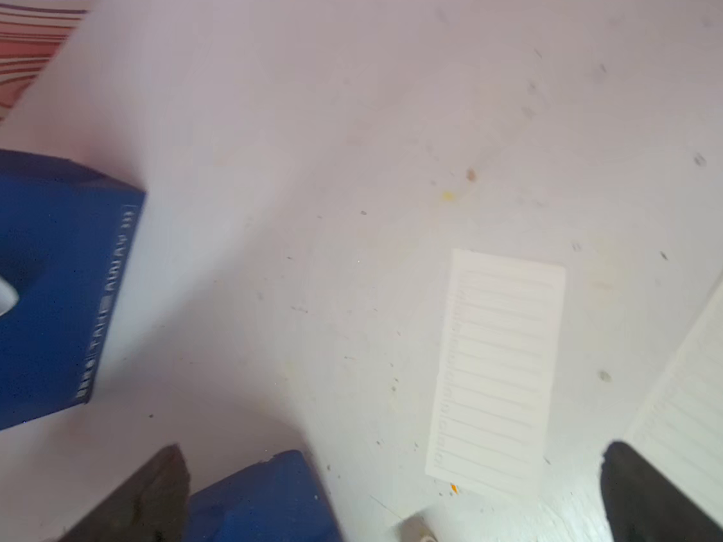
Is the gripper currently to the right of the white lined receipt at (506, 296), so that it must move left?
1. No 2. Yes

1

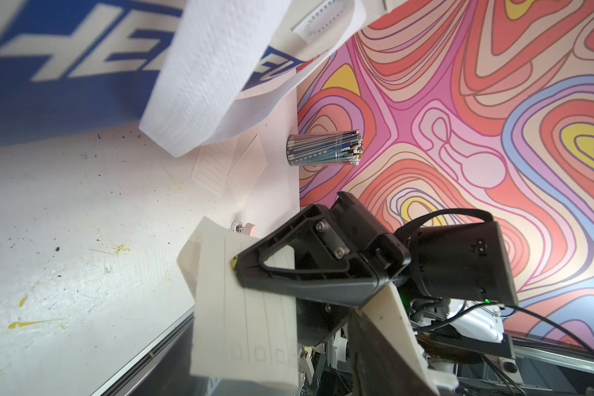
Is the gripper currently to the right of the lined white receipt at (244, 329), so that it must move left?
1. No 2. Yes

2

